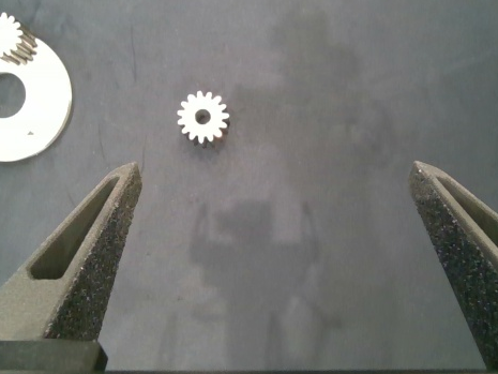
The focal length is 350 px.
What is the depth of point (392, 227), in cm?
36.4
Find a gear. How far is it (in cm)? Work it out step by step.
Position in the image: (202, 120)
Endpoints: (193, 96), (212, 140)
Size in the image = sqrt((212 - 193)**2 + (140 - 96)**2) = 48 px
Physical size ~ 4.7 cm
Depth = focal length * physical size / size in the image = 350 * 4.7 / 48 = 34.3 cm
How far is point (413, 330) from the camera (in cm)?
36.3
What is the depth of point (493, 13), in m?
0.367
